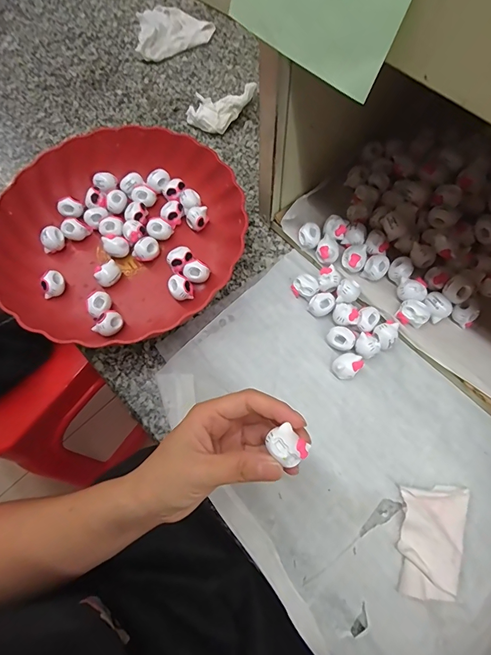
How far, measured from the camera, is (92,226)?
41.0 cm

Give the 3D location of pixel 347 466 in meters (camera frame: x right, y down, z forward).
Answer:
(0.084, 0.115, 0.316)

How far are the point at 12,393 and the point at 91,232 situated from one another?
36.4 cm

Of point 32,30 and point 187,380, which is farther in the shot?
point 32,30

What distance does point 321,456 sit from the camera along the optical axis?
31.9cm

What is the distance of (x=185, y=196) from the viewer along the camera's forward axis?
40.9 centimetres

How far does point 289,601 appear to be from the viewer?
0.28 metres

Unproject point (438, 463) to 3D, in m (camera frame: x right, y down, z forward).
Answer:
(0.160, 0.113, 0.316)

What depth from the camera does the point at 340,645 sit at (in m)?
0.28

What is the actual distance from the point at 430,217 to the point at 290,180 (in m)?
0.14

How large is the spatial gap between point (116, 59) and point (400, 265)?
0.50 meters

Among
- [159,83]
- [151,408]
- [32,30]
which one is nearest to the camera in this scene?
[151,408]

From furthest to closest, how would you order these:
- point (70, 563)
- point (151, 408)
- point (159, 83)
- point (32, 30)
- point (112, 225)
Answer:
point (32, 30) → point (159, 83) → point (112, 225) → point (151, 408) → point (70, 563)

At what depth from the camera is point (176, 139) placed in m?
0.41

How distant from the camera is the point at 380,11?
0.563 feet

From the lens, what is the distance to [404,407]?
1.099 ft

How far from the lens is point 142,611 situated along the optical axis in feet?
1.12

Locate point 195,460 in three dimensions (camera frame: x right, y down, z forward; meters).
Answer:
(-0.032, 0.084, 0.240)

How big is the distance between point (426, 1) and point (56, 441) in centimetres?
75.3

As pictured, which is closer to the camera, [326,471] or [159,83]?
[326,471]

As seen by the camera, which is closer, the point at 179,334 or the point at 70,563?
the point at 70,563

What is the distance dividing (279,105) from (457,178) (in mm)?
205

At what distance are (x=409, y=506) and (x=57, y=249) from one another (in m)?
0.41
